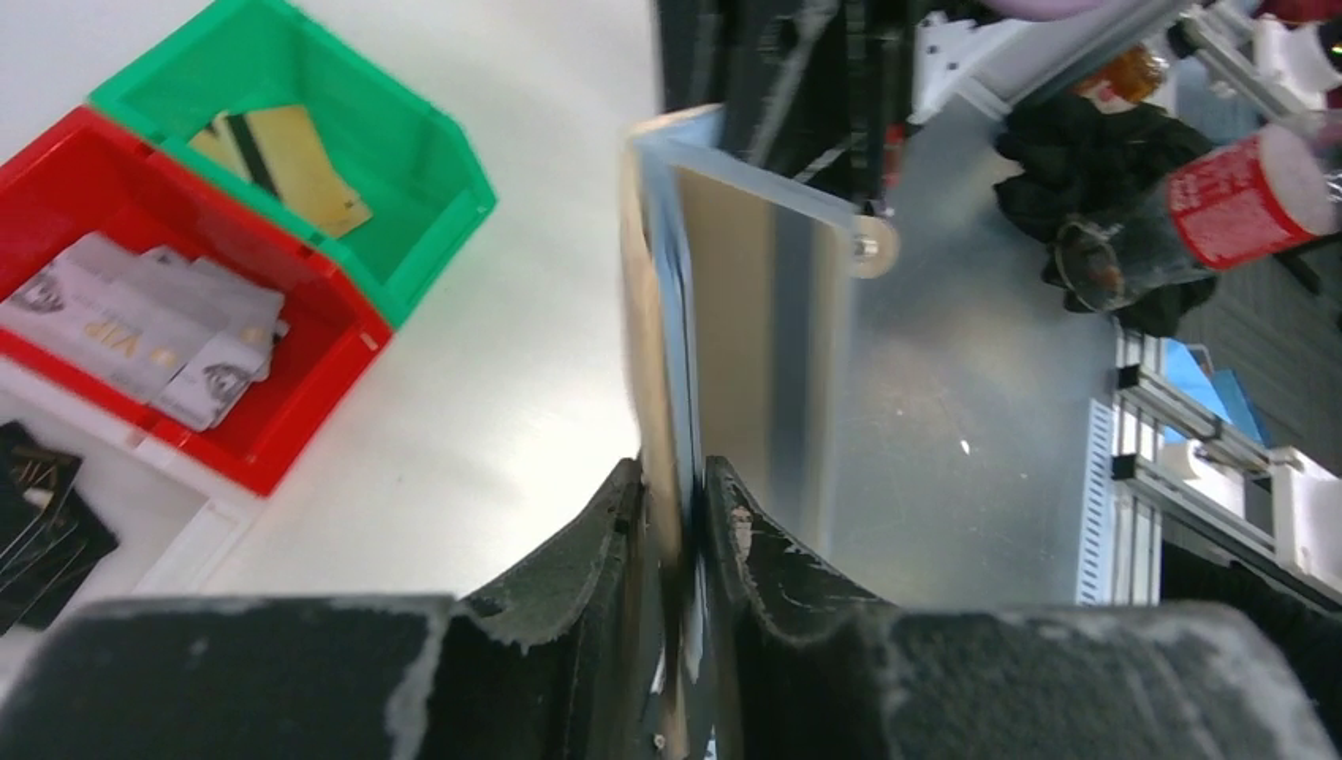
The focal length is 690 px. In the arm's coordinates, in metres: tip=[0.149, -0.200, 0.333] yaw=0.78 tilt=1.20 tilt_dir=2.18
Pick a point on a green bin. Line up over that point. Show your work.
Green bin: at (249, 59)
Spot straight below the gripper: (478, 544)
Gap right in the image ≈ -0.164 m
Gap up in the image ≈ 0.282 m
Image right, in the arm's axes = (cos(yaw), sin(yaw)) = (cos(0.78), sin(0.78)) = (0.711, 0.703)
Image up, in the arm's axes = (-sin(yaw), cos(yaw)) = (-0.703, 0.711)
Move = gap right * image right + gap up * image up = -0.164 * (0.711, 0.703) + 0.282 * (-0.703, 0.711) = (-0.315, 0.085) m
Goal = tip + move = (0.149, -0.200) + (-0.315, 0.085) = (-0.166, -0.115) m
Distance to move = sqrt((-0.315)^2 + 0.085^2) = 0.326 m
Lined up before the move (within 0.02 m)? 0.326 >= 0.02, so no
